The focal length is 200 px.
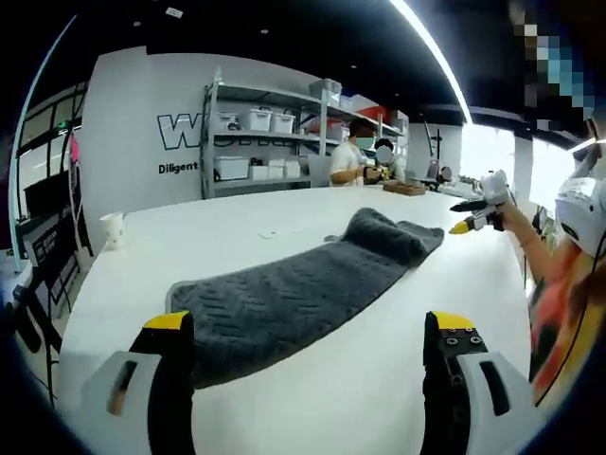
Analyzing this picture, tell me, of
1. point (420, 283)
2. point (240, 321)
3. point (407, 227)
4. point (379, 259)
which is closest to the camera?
point (240, 321)

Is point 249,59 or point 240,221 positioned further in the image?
point 249,59

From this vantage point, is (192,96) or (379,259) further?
(192,96)

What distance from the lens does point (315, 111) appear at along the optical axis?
9.879ft

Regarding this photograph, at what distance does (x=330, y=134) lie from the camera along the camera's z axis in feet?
9.93

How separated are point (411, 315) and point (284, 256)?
0.26 meters

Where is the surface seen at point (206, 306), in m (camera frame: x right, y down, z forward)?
(-0.129, 0.103, 0.223)

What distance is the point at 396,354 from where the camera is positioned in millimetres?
167

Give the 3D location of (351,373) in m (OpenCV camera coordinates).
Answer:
(0.043, 0.140, 0.151)

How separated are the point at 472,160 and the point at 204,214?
6484mm

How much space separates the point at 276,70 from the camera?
2.45 m

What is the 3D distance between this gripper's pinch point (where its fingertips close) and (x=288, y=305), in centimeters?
12.6

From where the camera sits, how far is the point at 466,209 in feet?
1.37

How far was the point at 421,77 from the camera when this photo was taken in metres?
2.64

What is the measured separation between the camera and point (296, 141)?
3.05m

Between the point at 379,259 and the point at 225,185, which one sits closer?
the point at 379,259

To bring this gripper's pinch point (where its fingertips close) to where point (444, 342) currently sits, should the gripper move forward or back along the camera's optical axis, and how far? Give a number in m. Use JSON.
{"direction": "back", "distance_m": 0.059}

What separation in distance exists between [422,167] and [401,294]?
6447 millimetres

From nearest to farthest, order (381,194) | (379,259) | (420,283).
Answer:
1. (420,283)
2. (379,259)
3. (381,194)

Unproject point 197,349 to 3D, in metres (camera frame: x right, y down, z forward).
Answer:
(-0.104, 0.117, 0.145)

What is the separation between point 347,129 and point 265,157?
139.6 cm

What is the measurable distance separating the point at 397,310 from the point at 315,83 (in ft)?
11.00

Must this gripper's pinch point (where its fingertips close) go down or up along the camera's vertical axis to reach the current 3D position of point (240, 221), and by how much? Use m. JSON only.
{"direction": "up", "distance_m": 0.069}

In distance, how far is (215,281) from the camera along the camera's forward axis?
0.28 metres

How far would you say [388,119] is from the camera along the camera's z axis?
4618mm

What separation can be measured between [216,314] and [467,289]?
40.0 cm

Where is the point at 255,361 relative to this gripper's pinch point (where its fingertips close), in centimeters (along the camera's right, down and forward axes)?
(-4.6, 7.8, 3.1)
